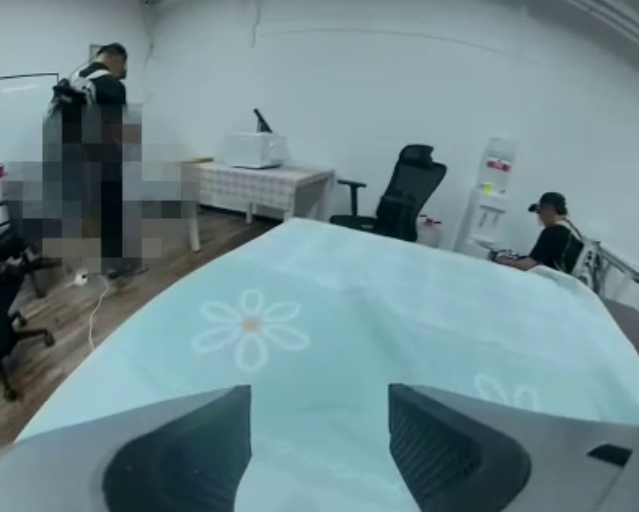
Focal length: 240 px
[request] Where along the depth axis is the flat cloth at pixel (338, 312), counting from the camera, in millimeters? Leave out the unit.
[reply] 353
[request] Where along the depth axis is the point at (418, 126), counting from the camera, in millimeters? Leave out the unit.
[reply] 1815
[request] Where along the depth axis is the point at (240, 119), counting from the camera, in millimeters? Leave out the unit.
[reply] 2259
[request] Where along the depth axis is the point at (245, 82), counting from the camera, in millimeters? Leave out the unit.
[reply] 2090
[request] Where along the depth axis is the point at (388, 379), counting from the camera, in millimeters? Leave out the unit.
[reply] 254
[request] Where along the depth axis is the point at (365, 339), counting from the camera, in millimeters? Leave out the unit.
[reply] 306
